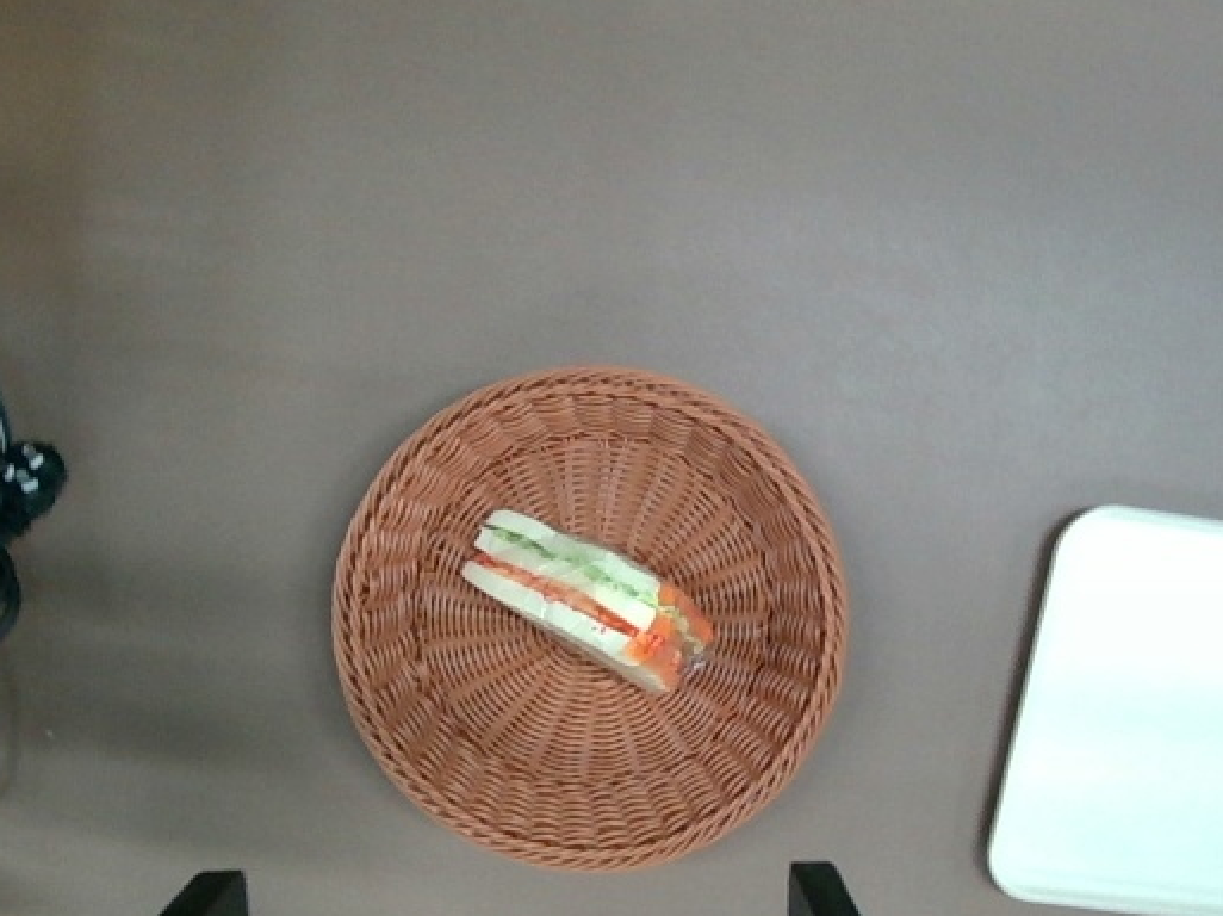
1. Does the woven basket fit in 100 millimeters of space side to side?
no
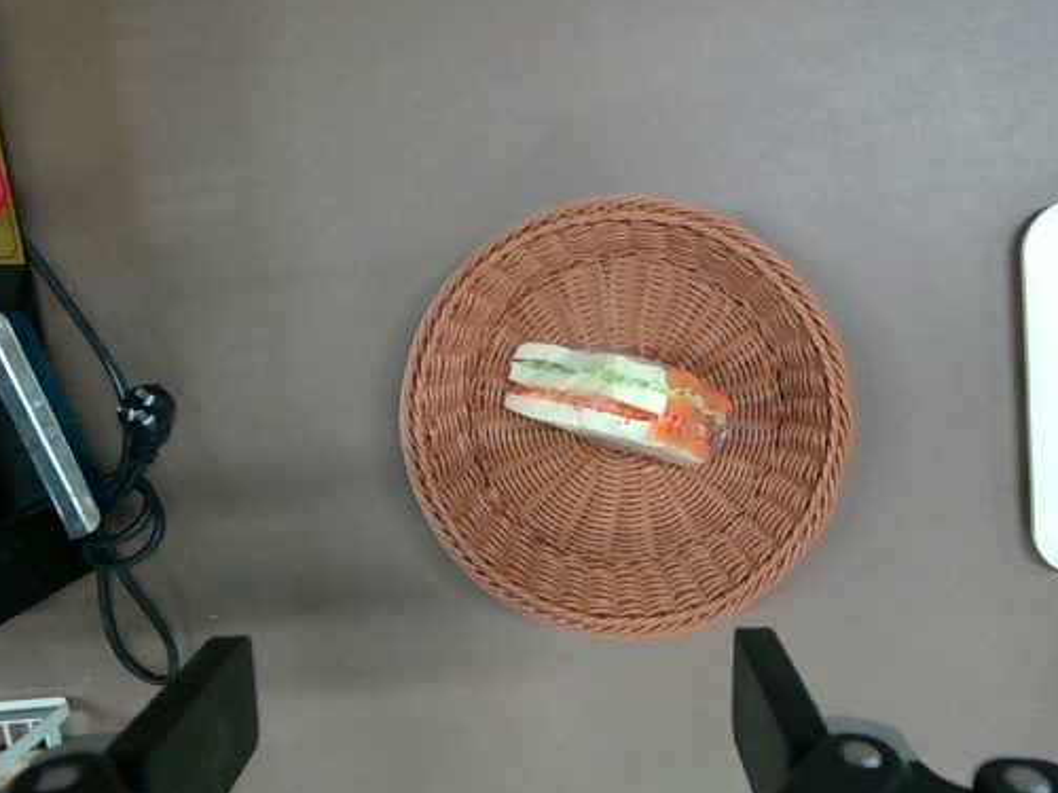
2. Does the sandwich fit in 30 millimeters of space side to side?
no
